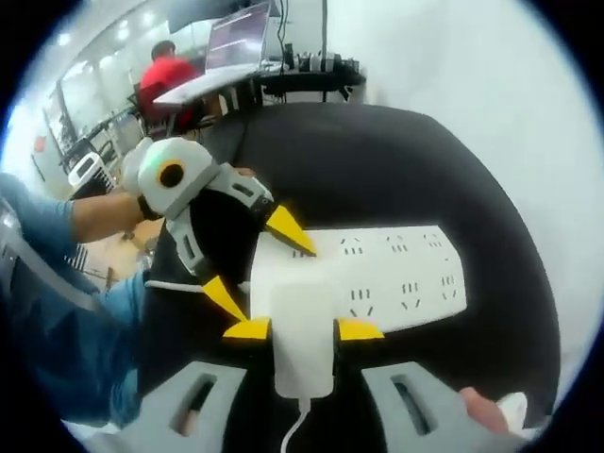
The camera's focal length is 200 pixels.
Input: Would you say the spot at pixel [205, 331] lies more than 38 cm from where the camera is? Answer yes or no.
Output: No
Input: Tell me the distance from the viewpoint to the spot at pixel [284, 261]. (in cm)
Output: 16.9 cm
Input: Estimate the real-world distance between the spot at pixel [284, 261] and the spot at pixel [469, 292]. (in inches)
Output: 8.5 in
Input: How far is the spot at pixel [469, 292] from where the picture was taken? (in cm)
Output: 16.6 cm
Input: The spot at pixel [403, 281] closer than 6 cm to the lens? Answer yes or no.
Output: No
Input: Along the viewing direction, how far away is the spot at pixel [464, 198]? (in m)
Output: 0.259 m
